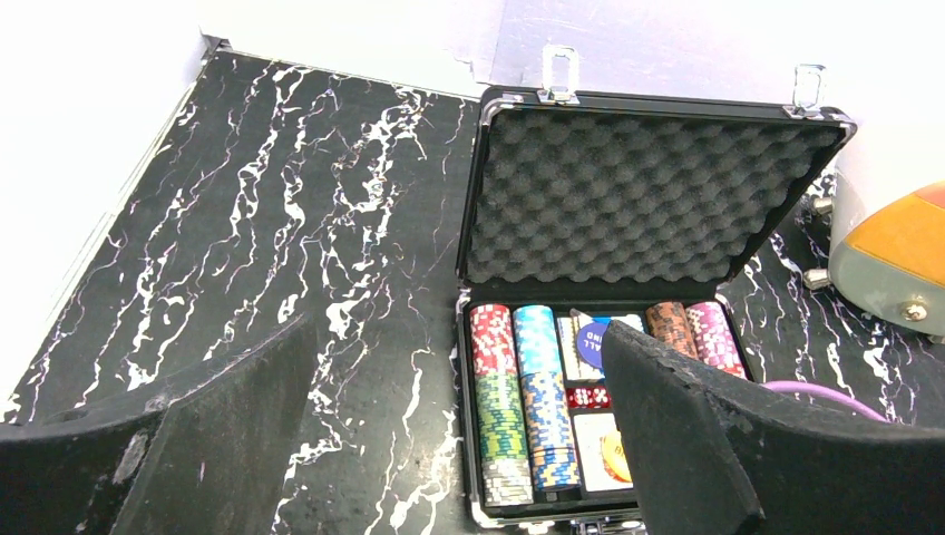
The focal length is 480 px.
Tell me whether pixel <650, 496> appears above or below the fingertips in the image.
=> Below.
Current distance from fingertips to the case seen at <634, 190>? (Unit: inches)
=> Approximately 12.3 inches.
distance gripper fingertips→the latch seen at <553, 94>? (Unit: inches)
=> approx 9.3 inches
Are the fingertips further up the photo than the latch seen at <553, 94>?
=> No.
